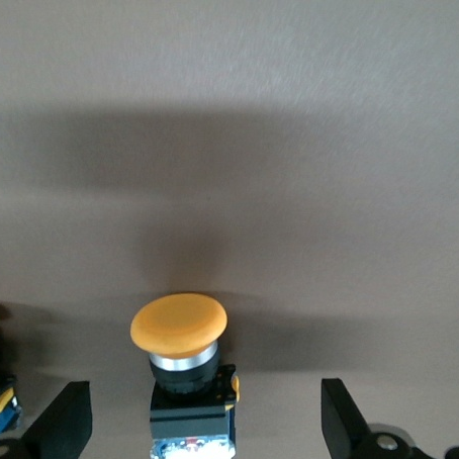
1. Sliding the yellow button located at (174,328) straight sideways in the image until it meets the metal bolt located at (385,442), which direction would it travel: right or left?
Right.
2. If the photo were read like a map with north at the top, which of the metal bolt located at (385,442) or the yellow button located at (174,328) would be further south?
The metal bolt.
3. If the yellow button located at (174,328) gets picked up only if it is not farther from the camera than the metal bolt located at (385,442), does the yellow button located at (174,328) get picked up?
No.
4. Would shifting the gripper slightly leftward, as seen by the camera, bring it nearer to the metal bolt located at (385,442)?
No.
